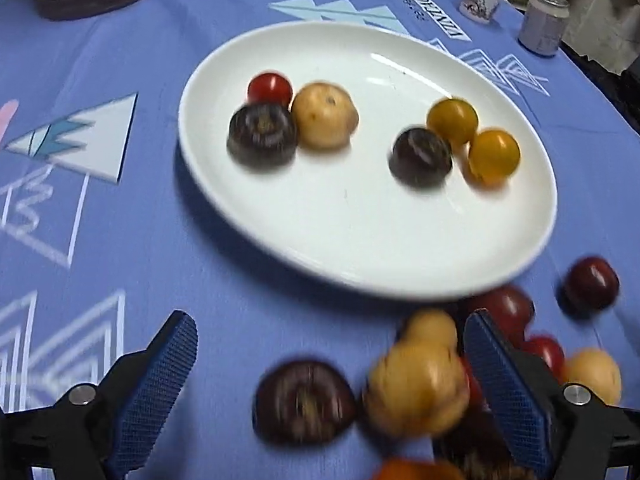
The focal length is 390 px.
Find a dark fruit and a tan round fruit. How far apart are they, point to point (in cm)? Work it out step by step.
Dark fruit: at (303, 404), depth ~ 14.3 cm
Tan round fruit: at (324, 111), depth ~ 23.3 cm
Gap across the image ~ 13.8 cm
Depth gap = 23.3 - 14.3 = 9.0 cm
Distance = sqrt(gap across the image**2 + depth gap**2) = sqrt(13.8**2 + 9.0**2) = 16.5 cm
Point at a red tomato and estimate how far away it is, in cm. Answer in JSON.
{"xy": [267, 86], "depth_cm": 24.5}
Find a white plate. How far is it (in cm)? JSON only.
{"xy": [338, 217], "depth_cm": 22.3}
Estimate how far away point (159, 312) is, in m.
0.174
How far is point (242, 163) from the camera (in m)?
0.230
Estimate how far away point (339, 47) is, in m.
0.322
